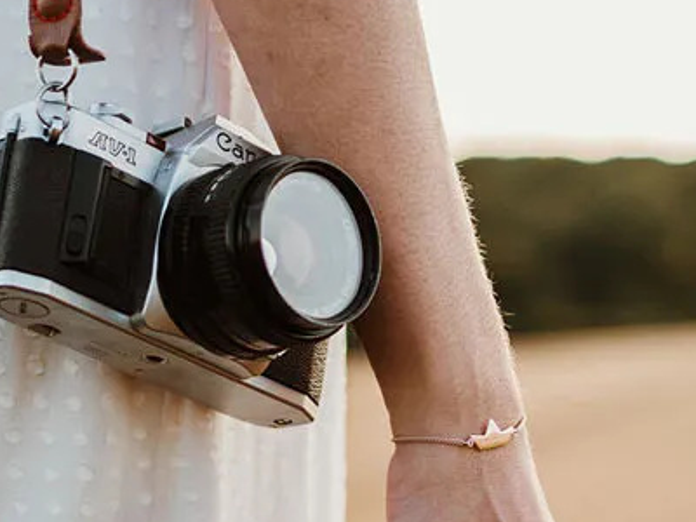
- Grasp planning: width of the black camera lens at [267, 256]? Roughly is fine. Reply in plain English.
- 6cm or so.
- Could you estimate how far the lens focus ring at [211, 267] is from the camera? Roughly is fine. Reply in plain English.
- Estimated at 94cm.
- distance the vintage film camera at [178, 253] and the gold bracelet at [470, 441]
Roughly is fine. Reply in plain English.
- 12cm or so.
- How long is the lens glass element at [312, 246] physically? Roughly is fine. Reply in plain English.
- Roughly 5cm at its longest.
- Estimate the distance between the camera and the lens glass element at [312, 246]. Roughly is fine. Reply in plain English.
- 94cm, roughly.
